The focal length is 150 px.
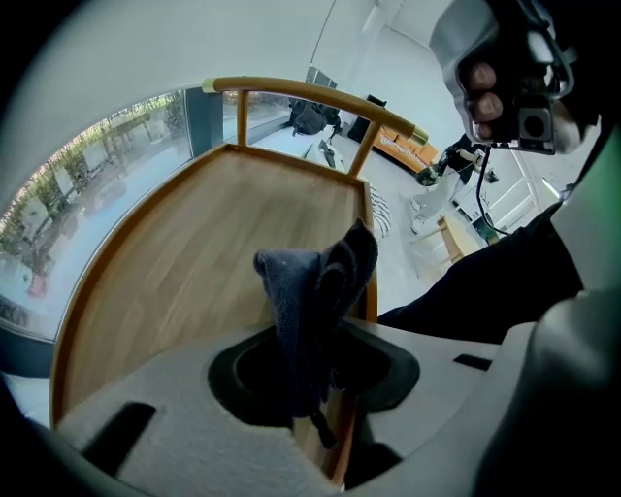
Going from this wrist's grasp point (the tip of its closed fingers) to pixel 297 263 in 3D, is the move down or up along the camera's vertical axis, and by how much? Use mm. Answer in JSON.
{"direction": "up", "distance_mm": 42}

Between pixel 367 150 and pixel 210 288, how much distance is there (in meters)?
0.29

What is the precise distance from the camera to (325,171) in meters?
0.25

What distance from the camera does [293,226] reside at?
175 mm

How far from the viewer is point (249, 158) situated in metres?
0.24

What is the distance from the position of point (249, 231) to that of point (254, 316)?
0.298 ft

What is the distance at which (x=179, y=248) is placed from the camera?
123 millimetres

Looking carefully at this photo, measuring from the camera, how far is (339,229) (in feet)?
0.62

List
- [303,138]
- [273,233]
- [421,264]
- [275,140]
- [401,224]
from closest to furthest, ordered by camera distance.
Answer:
[273,233] → [275,140] → [303,138] → [421,264] → [401,224]

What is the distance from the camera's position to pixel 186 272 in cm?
11.5

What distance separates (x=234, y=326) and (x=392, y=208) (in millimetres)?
2016

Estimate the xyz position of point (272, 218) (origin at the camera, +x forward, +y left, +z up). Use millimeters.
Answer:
(174, 47, 32)

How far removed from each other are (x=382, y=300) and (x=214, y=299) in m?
1.16

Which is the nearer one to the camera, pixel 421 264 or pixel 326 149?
pixel 326 149

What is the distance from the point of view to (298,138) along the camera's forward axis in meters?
1.01

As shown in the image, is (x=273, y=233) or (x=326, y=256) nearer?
(x=326, y=256)

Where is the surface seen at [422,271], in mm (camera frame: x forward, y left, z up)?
(1275, -1139, -267)

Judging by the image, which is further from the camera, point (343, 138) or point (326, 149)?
point (343, 138)

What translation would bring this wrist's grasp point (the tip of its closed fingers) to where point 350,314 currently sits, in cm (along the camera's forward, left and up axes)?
(1.8, -3.0, -1.2)

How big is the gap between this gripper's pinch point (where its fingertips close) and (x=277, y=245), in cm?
8.3

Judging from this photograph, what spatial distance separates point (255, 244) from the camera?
5.92 inches

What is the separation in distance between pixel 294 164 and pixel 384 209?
4.024 feet

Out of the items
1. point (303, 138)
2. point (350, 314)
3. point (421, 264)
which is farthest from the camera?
point (421, 264)

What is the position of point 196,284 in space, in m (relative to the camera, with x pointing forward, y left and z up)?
(0.112, 0.105, -0.036)

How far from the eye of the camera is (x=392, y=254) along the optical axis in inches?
50.24

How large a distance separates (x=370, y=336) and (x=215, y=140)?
28.42 inches

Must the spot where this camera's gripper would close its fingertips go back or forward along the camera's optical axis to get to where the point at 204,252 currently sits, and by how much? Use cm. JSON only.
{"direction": "forward", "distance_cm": 2.0}
